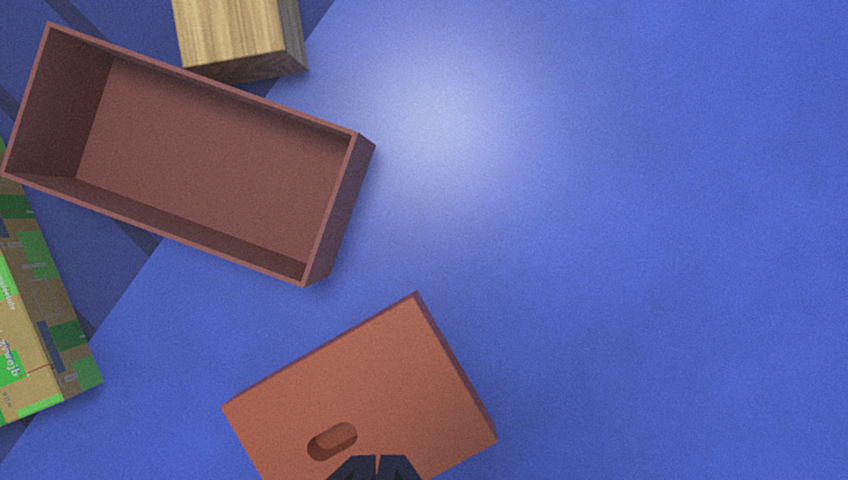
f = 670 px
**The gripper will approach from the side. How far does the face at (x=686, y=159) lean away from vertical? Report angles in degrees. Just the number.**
90

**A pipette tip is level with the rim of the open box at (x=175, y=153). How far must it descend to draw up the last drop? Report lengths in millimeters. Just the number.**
47

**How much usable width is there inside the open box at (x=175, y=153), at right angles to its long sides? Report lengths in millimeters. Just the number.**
58

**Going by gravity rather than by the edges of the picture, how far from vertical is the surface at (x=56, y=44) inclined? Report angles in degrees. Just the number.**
0

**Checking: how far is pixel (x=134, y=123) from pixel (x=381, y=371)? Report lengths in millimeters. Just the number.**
155

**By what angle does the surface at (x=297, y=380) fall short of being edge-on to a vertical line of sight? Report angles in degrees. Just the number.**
90

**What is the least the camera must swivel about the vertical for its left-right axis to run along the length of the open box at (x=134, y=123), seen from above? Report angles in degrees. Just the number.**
20

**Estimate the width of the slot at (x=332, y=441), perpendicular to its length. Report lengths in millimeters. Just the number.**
11

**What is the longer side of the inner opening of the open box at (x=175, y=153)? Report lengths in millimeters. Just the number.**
121

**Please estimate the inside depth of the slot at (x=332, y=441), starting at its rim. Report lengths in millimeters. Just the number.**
15

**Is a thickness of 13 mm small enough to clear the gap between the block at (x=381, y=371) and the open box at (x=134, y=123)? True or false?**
True.

